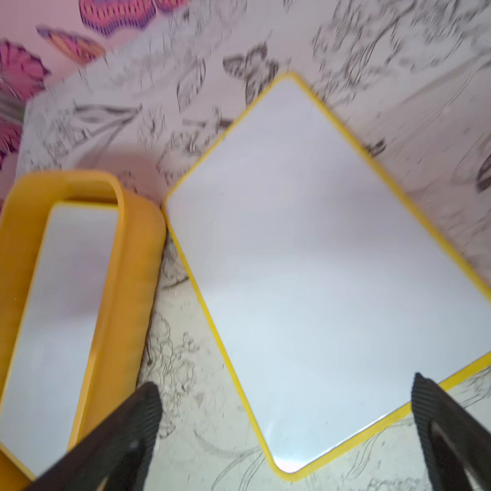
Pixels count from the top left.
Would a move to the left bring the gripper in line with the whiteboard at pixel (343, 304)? no
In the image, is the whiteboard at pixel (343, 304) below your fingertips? no
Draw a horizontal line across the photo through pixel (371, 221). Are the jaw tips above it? no
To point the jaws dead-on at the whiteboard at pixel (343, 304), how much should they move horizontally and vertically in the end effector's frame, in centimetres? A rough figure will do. 5 right / 6 down
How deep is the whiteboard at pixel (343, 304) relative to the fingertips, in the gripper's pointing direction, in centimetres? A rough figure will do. 12
